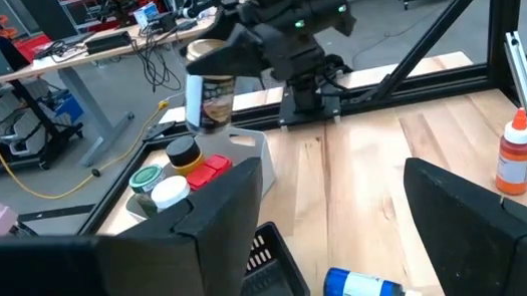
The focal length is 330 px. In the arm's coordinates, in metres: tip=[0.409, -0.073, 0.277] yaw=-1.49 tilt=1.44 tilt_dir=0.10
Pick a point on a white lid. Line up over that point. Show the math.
White lid: pixel (170, 191)
Where the gripper would land: below the picture
Gap right in the picture: about -0.212 m
Gap up in the picture: about 0.222 m
Picture right, in the arm's axes = (cos(yaw), sin(yaw)) = (cos(-1.49), sin(-1.49)) = (0.081, -0.997)
Picture up, in the arm's axes = (-sin(yaw), cos(yaw)) = (0.997, 0.081)
Move = gap right * picture right + gap up * picture up = -0.212 * (0.081, -0.997) + 0.222 * (0.997, 0.081) = (0.204, 0.229) m
New position = tip + move = (0.409, -0.073) + (0.204, 0.229) = (0.613, 0.156) m
Distance to move = sqrt(0.204^2 + 0.229^2) = 0.307 m
Lined up before moving (within 0.02 m)? 0.307 >= 0.02, so no
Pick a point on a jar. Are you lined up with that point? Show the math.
Jar: pixel (148, 177)
Where the gripper would land: below the picture
Gap right in the picture: about -0.260 m
Gap up in the picture: about 0.262 m
Picture right, in the arm's axes = (cos(yaw), sin(yaw)) = (cos(-1.49), sin(-1.49)) = (0.081, -0.997)
Picture up, in the arm's axes = (-sin(yaw), cos(yaw)) = (0.997, 0.081)
Move = gap right * picture right + gap up * picture up = -0.260 * (0.081, -0.997) + 0.262 * (0.997, 0.081) = (0.240, 0.280) m
New position = tip + move = (0.409, -0.073) + (0.240, 0.280) = (0.649, 0.207) m
Distance to move = sqrt(0.240^2 + 0.280^2) = 0.369 m
Lined up (within 0.02 m)? 0.369 >= 0.02, so no
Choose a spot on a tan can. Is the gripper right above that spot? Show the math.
Tan can: pixel (208, 88)
Where the gripper would land: below the picture
Gap right in the picture: about -0.135 m
Gap up in the picture: about 0.259 m
Picture right, in the arm's axes = (cos(yaw), sin(yaw)) = (cos(-1.49), sin(-1.49)) = (0.081, -0.997)
Picture up, in the arm's axes = (-sin(yaw), cos(yaw)) = (0.997, 0.081)
Move = gap right * picture right + gap up * picture up = -0.135 * (0.081, -0.997) + 0.259 * (0.997, 0.081) = (0.247, 0.156) m
New position = tip + move = (0.409, -0.073) + (0.247, 0.156) = (0.656, 0.083) m
Distance to move = sqrt(0.247^2 + 0.156^2) = 0.292 m
Lined up (within 0.02 m)? 0.292 >= 0.02, so no
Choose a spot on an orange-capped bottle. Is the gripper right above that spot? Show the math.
Orange-capped bottle: pixel (516, 141)
Where the gripper would land: below the picture
Gap right in the picture: about 0.200 m
Gap up in the picture: about 0.224 m
Picture right, in the arm's axes = (cos(yaw), sin(yaw)) = (cos(-1.49), sin(-1.49)) = (0.081, -0.997)
Picture up, in the arm's axes = (-sin(yaw), cos(yaw)) = (0.997, 0.081)
Move = gap right * picture right + gap up * picture up = 0.200 * (0.081, -0.997) + 0.224 * (0.997, 0.081) = (0.240, -0.181) m
New position = tip + move = (0.409, -0.073) + (0.240, -0.181) = (0.649, -0.254) m
Distance to move = sqrt(0.240^2 + (-0.181)^2) = 0.301 m
Lined up (within 0.02 m)? 0.301 >= 0.02, so no
